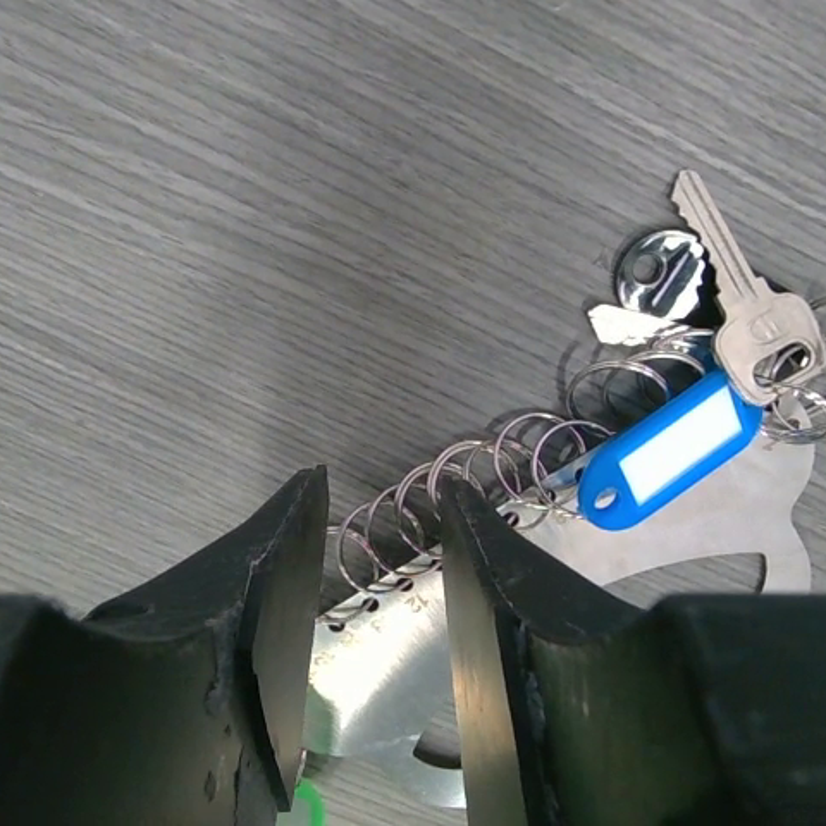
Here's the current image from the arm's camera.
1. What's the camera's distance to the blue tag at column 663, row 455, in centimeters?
It's roughly 14.5 cm from the lens.
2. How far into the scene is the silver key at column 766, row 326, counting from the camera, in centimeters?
I'd estimate 14.3 cm.
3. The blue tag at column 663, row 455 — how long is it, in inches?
1.7 in end to end.
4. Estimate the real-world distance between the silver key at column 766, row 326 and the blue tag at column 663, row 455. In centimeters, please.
Roughly 3.5 cm in a straight line.
